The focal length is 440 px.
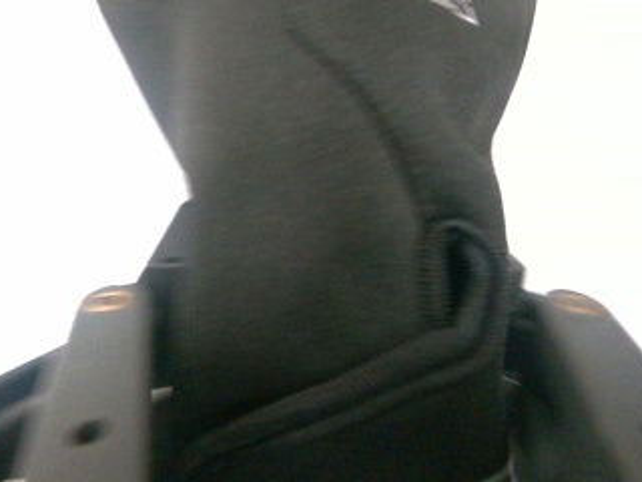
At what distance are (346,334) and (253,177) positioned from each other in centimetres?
3.5

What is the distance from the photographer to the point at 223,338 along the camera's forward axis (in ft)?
0.260

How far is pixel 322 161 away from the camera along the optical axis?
0.276 ft

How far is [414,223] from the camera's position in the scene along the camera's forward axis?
87 mm

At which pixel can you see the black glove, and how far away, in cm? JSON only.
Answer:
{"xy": [336, 201], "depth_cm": 8.4}

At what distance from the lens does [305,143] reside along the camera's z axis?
0.275ft

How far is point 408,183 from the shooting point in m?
0.088

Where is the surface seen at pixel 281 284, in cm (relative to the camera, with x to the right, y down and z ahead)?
(-0.7, 0.8, 8.0)

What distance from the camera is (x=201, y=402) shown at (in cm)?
8.0

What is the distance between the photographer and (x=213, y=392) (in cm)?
8.0

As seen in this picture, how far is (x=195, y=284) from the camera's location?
0.081 m

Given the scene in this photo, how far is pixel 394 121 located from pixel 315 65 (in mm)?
19

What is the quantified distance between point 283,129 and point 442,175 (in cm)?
3.3

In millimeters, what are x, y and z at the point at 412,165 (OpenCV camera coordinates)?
(18, -15, 88)

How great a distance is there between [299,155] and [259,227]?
0.016 metres
